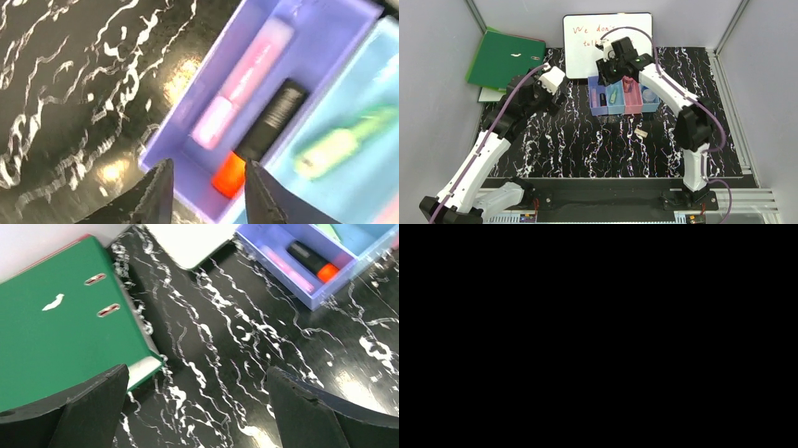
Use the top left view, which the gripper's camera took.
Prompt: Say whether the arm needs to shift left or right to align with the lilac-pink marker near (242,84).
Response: I'm going with right.

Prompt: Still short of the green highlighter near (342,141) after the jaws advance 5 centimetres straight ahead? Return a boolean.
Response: true

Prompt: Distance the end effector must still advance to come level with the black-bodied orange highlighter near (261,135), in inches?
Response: Roughly 3.7 inches.

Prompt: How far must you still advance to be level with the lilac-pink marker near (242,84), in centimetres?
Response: Approximately 12.8 centimetres.

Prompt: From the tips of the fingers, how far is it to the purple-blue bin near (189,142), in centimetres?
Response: I estimate 16.2 centimetres.

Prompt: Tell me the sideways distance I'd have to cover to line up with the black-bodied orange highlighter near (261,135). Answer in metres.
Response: 0.042 metres right, approximately.

